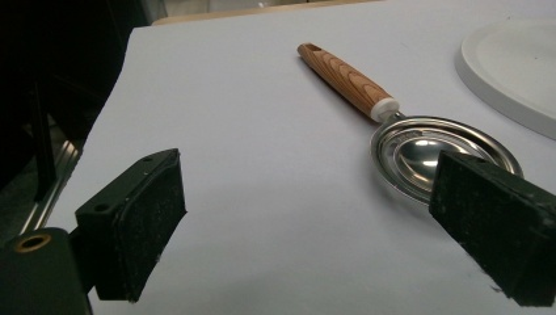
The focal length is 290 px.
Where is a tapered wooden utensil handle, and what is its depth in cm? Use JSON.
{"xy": [354, 85], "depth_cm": 19.7}
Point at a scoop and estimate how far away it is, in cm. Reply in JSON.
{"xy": [409, 141], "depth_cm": 16.1}
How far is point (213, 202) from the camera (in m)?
0.155
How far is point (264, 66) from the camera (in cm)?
26.1
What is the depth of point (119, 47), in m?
1.098
